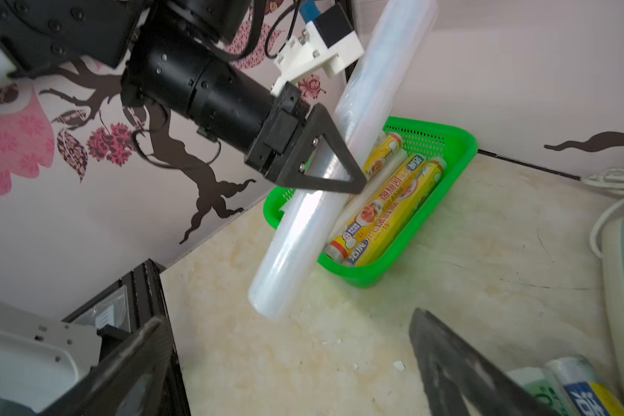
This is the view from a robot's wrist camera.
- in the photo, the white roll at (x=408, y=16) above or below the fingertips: above
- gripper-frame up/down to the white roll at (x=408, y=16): 4.5 in up
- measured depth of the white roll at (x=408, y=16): 8.5 in
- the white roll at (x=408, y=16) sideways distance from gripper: 4.0 in right
